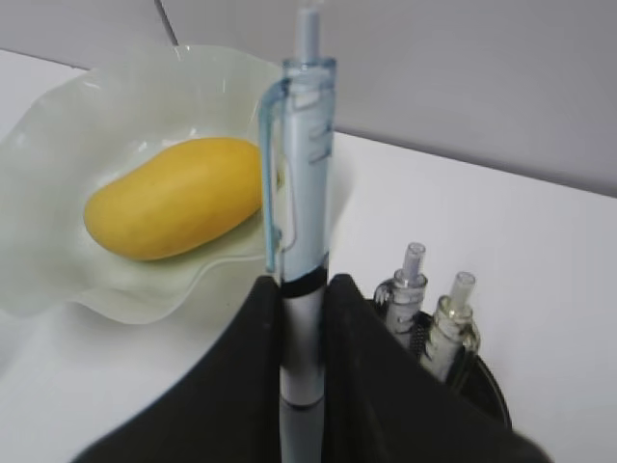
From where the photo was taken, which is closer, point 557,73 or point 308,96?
point 308,96

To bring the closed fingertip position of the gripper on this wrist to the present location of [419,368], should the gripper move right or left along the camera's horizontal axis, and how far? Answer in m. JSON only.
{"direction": "right", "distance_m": 0.019}

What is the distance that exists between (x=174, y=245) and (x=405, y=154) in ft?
0.527

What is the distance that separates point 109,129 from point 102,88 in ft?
0.099

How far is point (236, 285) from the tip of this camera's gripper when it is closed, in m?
0.167

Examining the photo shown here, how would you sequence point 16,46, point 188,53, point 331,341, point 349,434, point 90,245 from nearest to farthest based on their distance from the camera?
1. point 349,434
2. point 331,341
3. point 90,245
4. point 188,53
5. point 16,46

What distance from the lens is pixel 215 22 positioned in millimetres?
335

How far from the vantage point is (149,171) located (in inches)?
11.17

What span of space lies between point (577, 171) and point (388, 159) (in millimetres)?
115

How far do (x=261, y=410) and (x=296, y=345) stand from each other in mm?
41

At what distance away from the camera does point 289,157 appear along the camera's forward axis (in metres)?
0.094

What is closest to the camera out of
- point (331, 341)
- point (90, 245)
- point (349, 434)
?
point (349, 434)

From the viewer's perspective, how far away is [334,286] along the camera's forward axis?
0.360 feet

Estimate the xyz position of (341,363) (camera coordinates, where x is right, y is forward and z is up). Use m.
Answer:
(0.006, 0.091, -0.029)

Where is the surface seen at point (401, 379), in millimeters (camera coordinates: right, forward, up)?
(14, 75, -26)

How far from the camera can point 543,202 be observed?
0.934 feet

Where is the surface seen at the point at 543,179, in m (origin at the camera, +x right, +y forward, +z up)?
(0.149, 0.305, 0.022)

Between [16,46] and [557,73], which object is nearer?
[557,73]

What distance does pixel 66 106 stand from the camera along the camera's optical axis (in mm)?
342

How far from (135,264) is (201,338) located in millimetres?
75

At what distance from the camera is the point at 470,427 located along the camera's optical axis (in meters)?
0.061

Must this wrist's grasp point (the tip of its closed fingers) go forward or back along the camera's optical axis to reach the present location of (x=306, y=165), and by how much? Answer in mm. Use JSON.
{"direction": "back", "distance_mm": 26}

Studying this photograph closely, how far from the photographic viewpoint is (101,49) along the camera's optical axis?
1.368 ft

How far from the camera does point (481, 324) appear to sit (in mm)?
248

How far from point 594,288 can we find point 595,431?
0.073 metres

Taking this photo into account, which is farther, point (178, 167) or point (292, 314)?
point (178, 167)

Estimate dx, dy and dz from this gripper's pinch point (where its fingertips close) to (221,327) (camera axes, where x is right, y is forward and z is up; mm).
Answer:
(-49, 147, -39)
